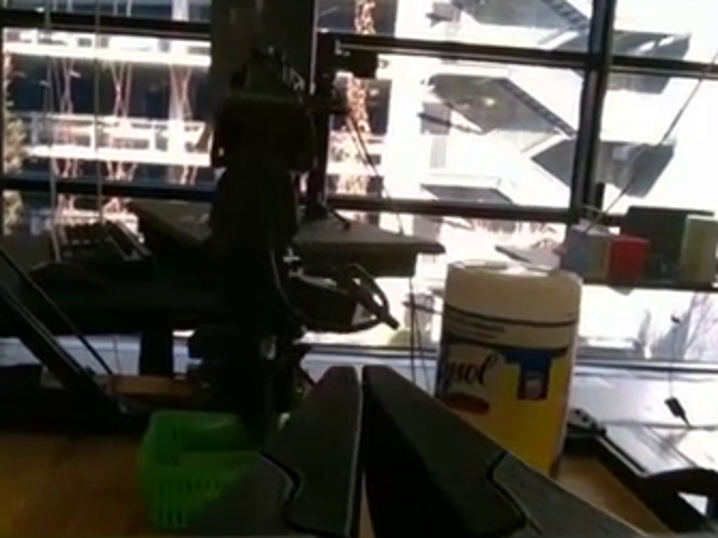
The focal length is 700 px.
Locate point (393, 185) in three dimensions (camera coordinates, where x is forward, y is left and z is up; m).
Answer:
(3.610, -0.171, 0.431)

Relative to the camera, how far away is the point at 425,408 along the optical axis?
3.45 inches

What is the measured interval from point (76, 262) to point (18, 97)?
261.2 centimetres

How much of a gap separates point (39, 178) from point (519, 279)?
322.5 centimetres

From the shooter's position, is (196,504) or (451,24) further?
(451,24)

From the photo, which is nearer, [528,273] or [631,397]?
[528,273]

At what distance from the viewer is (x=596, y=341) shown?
3637 mm

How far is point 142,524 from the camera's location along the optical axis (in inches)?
20.64

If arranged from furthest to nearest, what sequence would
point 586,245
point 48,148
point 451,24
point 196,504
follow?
point 451,24 → point 48,148 → point 586,245 → point 196,504

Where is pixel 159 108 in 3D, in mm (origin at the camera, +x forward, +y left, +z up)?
(3250, 954, 769)

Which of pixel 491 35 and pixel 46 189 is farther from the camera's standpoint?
pixel 491 35

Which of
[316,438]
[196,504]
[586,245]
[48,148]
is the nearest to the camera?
[316,438]

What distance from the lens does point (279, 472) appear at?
0.225ft

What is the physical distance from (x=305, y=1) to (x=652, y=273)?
1727 mm

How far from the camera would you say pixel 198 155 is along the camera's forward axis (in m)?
3.188

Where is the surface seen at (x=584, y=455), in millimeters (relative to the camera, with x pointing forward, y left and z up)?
(739, -232, -193)

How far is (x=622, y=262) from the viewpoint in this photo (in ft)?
7.620

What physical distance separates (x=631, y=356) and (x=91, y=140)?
2912 mm

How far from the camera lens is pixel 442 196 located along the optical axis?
3644 millimetres

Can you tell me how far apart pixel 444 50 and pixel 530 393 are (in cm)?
326.3

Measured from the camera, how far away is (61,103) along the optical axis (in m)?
3.211

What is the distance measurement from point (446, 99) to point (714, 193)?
4.950 feet

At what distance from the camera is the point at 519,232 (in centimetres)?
370.9
